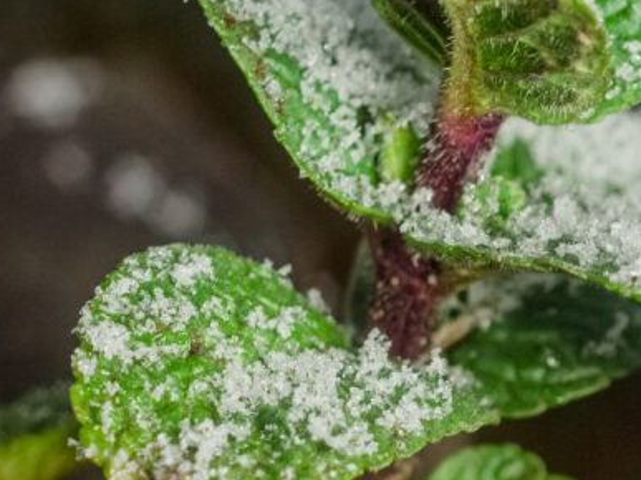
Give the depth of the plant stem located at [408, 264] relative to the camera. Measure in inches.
4.6 inches
